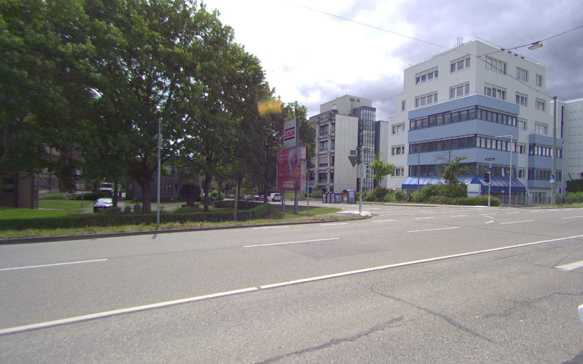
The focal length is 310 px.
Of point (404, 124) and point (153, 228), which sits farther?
point (404, 124)

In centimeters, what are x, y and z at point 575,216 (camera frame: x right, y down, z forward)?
(1508, 175, 1614)

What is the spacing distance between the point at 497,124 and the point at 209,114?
42629 mm

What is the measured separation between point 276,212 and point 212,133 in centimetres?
699

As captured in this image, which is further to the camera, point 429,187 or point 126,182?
point 126,182

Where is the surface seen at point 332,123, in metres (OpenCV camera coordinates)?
(9.13, -12.62, 68.82)

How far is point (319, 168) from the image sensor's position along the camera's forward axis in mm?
71698

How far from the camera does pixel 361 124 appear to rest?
71297mm

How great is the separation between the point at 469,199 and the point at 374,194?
13.9 meters

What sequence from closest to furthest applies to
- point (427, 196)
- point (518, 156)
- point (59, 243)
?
point (59, 243) → point (427, 196) → point (518, 156)

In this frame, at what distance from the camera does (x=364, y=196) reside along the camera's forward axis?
149 feet

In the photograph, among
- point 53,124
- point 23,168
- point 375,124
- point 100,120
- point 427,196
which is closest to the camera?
point 23,168

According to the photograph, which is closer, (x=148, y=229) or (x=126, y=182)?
(x=148, y=229)

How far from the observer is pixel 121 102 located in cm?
1594

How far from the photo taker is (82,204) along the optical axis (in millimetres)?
38374

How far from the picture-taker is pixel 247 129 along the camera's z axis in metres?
23.7

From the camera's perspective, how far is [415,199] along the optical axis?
36846 millimetres

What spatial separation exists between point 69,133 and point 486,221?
61.5ft

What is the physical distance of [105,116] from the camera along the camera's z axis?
53.1ft

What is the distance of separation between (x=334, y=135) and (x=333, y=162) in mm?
5600

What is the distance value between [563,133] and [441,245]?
7657cm

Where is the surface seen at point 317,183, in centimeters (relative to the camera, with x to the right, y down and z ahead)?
(609, 38, 7229)

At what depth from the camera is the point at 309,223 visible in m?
12.5
